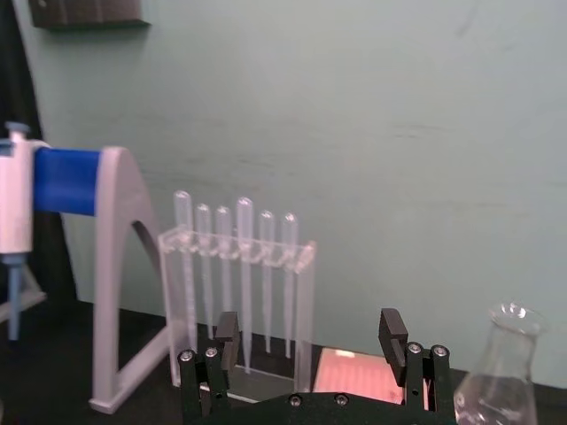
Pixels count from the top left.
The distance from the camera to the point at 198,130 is 750 millimetres.
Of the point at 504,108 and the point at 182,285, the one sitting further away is the point at 504,108.
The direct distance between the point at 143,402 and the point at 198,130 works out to 533 millimetres.
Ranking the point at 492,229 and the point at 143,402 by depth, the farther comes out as the point at 492,229.
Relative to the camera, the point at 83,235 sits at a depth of 898 millimetres.
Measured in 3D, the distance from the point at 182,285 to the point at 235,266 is 425 millimetres.
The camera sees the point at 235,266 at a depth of 808 millimetres.
